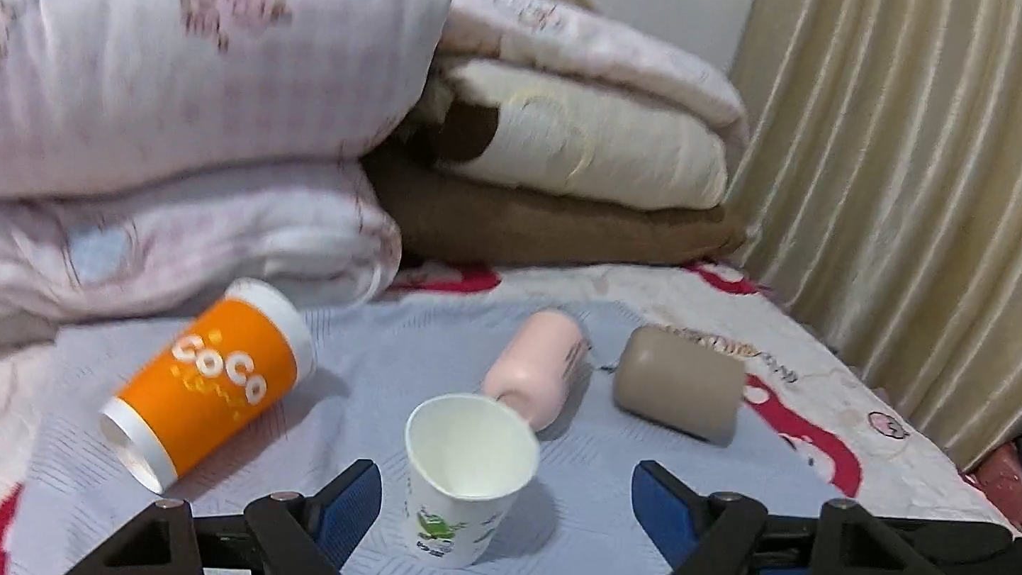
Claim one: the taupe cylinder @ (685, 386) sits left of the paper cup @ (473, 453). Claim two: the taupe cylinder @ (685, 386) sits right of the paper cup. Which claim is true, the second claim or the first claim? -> the second claim
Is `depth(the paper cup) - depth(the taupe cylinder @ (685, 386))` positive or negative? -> negative
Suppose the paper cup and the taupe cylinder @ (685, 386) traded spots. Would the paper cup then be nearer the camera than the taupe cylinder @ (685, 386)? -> no
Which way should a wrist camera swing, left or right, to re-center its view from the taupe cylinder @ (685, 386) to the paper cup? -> left
